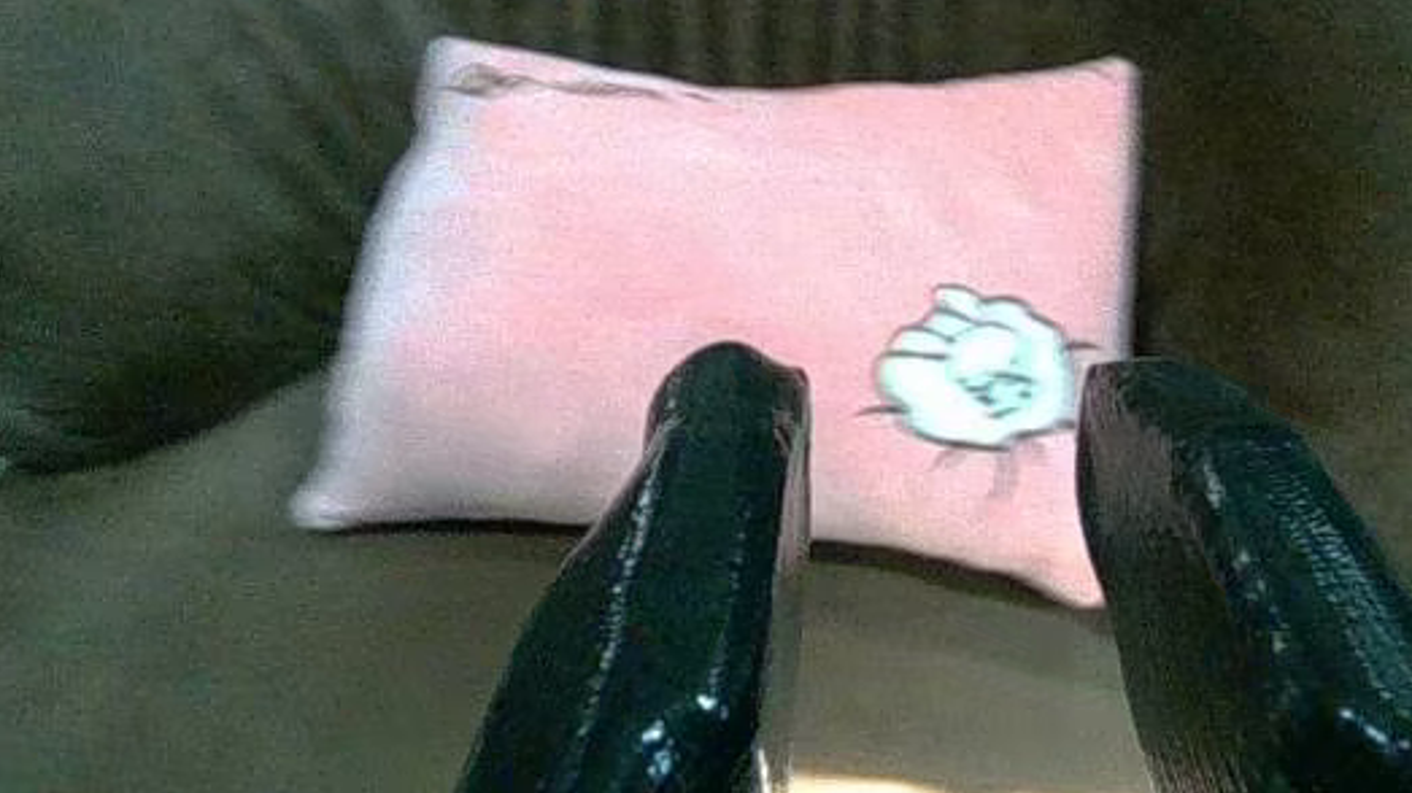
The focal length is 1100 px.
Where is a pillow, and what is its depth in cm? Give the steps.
Pixel: (697, 265)
Edge pixels: (362, 258), (1127, 337)
Size in pixels = √((1127 − 362)² + (337 − 258)²) = 769 px
True size ≈ 36.6 cm
Distance from the camera = focal length × true size ÷ size in pixels = 1100 × 36.6 ÷ 769 = 52.4 cm
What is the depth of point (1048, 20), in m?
0.571
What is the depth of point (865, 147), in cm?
51.4
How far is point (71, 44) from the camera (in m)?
0.517
